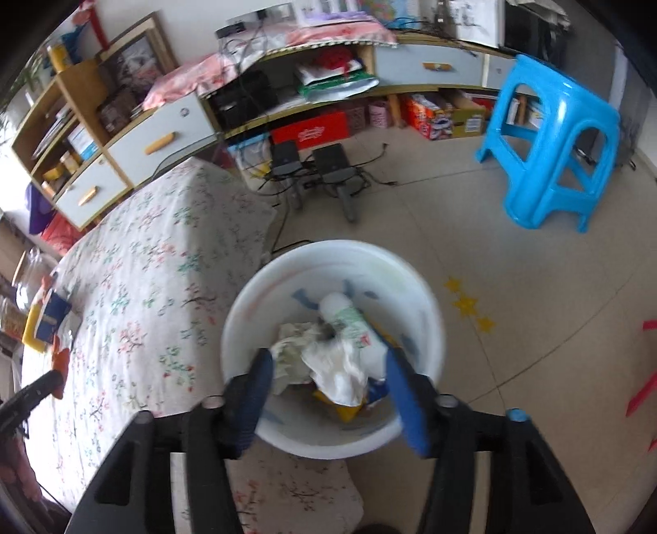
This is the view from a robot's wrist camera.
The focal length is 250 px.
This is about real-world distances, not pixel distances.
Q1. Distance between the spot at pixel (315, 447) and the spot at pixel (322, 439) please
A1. 2.6 centimetres

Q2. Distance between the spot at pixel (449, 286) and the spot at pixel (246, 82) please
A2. 79.4 centimetres

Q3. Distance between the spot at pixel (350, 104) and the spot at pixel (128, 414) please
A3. 105.4 centimetres

